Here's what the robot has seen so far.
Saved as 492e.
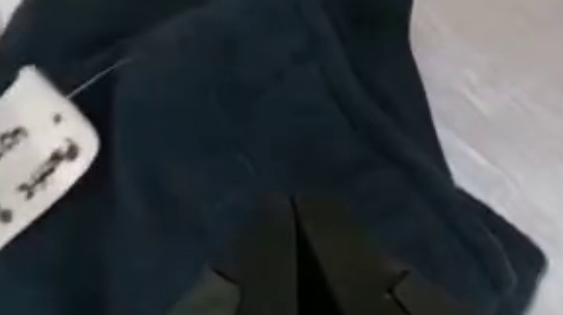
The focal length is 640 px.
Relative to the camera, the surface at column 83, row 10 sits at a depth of 0.212 m.
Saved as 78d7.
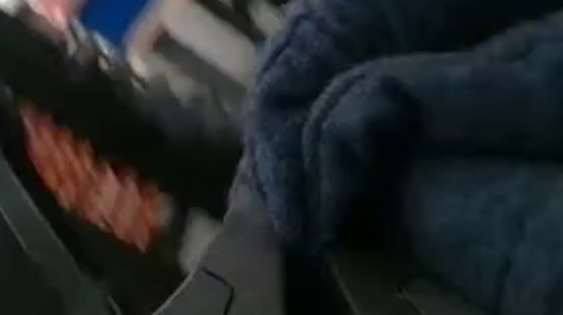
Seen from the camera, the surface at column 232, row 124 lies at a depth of 0.331 m.
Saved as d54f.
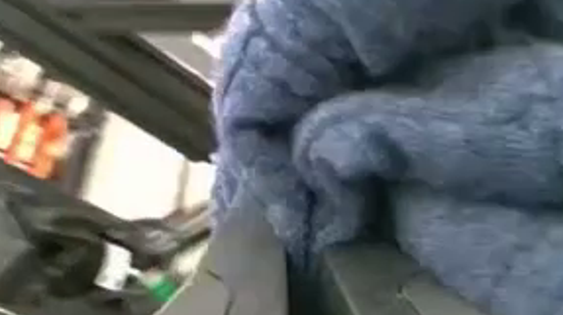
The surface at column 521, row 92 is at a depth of 0.081 m.
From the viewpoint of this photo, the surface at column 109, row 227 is 0.552 m away.
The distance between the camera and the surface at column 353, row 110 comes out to 0.085 m.
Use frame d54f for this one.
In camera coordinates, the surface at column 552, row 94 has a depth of 0.080 m.
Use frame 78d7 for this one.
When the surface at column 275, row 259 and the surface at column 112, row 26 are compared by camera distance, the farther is the surface at column 112, row 26.
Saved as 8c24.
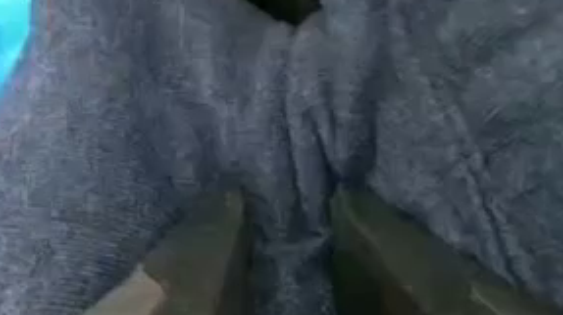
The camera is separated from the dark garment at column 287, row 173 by 0.104 m.
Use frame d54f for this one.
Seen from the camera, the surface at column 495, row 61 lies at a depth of 0.086 m.
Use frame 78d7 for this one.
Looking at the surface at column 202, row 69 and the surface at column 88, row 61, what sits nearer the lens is the surface at column 88, row 61.
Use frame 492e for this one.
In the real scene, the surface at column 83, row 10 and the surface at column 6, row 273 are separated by 0.090 m, point to point.
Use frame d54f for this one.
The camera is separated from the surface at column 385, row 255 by 0.079 m.
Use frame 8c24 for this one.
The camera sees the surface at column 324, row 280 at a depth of 0.098 m.
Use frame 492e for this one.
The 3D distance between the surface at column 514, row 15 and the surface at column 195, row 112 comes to 0.129 m.
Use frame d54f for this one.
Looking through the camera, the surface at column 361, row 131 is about 0.083 m away.
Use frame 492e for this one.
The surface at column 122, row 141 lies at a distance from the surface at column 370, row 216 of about 0.082 m.
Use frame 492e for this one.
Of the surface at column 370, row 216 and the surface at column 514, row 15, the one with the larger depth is the surface at column 514, row 15.
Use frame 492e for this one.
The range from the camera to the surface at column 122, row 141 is 0.204 m.
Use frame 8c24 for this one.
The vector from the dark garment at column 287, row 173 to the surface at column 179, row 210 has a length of 0.018 m.
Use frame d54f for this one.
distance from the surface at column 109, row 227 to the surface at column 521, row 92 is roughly 0.510 m
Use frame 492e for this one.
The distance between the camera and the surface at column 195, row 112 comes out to 0.208 m.
